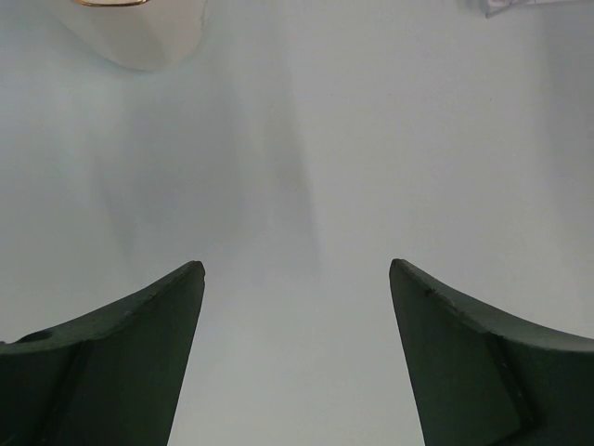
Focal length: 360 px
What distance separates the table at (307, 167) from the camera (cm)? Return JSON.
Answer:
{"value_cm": 26.7}
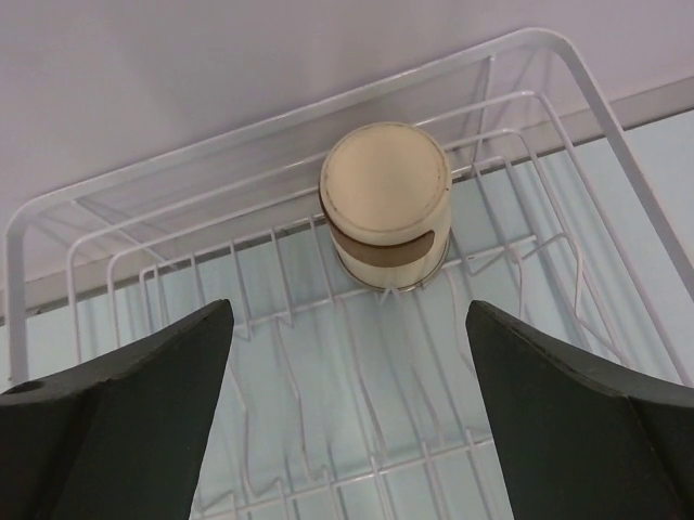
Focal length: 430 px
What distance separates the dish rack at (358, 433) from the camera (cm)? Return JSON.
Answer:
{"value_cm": 25.9}
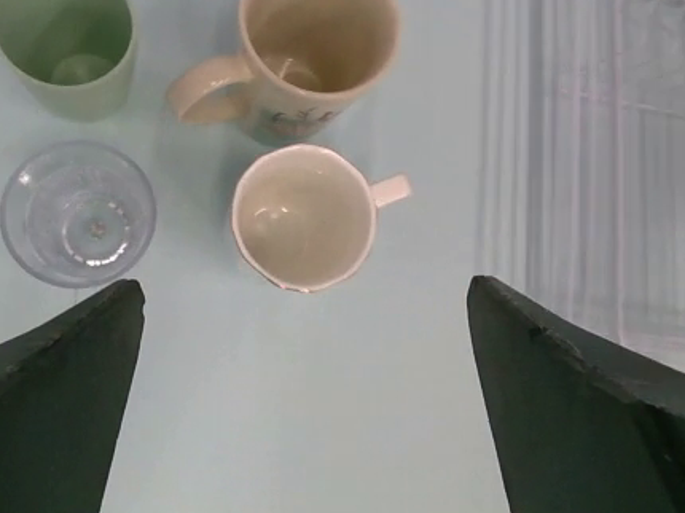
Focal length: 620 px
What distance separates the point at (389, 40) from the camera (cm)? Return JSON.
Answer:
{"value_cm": 34.8}
